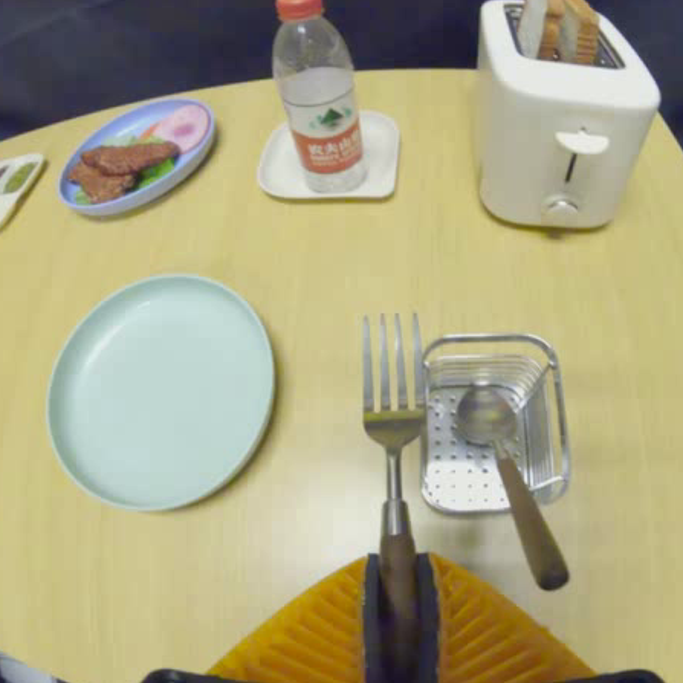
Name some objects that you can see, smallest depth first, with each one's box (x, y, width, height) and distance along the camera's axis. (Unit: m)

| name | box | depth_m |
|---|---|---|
| metal wire basket | [422, 333, 148, 180] | 0.317 |
| light green plate | [46, 274, 229, 236] | 0.355 |
| brown meat | [83, 141, 96, 35] | 0.437 |

